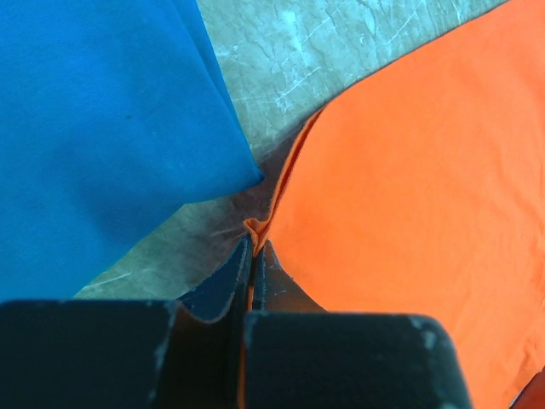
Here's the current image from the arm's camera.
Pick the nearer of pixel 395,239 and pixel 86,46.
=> Pixel 86,46
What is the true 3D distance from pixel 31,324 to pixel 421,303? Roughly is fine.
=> 315 millimeters
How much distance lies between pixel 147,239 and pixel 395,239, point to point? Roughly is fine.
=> 186 millimeters
